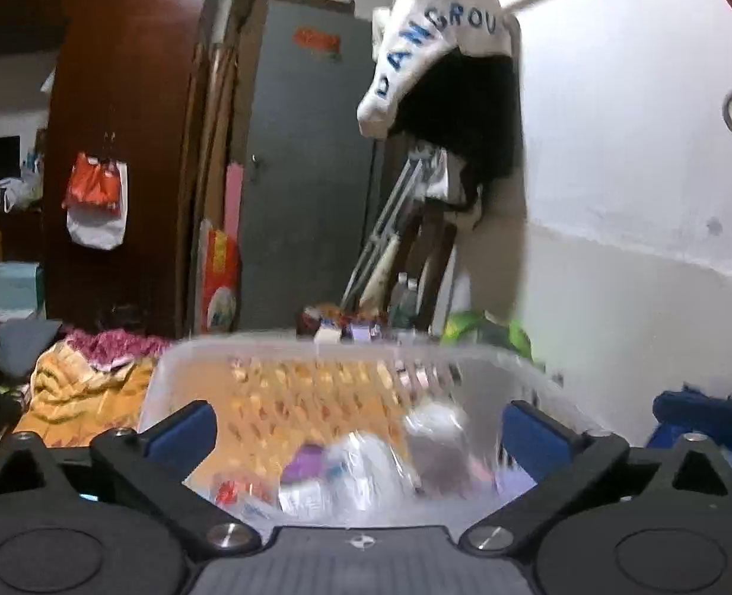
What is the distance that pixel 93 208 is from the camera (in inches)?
72.33

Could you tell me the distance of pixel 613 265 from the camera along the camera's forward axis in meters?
0.853

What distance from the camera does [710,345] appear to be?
603mm

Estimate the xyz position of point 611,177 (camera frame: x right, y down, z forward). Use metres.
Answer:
(0.551, -0.270, 0.857)

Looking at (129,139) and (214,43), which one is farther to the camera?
(214,43)

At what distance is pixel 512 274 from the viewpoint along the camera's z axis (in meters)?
1.229

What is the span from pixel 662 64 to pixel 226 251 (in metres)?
2.197

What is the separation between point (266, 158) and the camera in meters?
2.382

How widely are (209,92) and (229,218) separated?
755 millimetres

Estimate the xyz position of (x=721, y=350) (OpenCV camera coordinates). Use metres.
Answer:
(0.617, 0.089, 0.578)

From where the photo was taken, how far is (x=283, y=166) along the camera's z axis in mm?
2426

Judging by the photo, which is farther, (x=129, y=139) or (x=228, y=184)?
(x=228, y=184)

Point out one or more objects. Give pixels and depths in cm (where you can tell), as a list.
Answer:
- clear plastic basket [299,352]
- dark wooden wardrobe [121,121]: 181.7 cm
- orange patterned cloth [80,388]: 84.4 cm
- white wall [626,180]: 81.4 cm

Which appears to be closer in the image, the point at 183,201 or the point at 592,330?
the point at 592,330

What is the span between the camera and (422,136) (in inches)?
44.63

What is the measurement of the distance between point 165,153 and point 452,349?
6.675 ft

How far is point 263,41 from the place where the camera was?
2.167 metres

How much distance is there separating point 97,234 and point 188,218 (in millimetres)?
522
